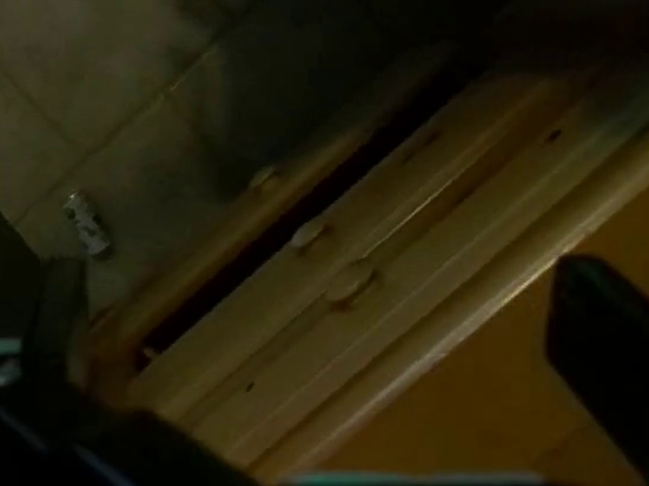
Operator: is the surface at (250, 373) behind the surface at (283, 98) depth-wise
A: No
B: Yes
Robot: A
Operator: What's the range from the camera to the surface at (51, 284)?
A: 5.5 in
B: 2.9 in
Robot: A
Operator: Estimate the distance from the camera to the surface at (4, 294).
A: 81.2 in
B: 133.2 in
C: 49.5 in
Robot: C
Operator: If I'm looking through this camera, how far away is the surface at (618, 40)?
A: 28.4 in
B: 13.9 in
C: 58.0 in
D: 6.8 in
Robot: A
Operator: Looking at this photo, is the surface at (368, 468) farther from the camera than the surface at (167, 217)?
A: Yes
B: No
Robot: B
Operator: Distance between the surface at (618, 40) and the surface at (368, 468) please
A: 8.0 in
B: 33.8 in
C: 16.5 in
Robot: C
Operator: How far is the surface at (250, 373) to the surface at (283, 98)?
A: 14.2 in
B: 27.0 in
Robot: B
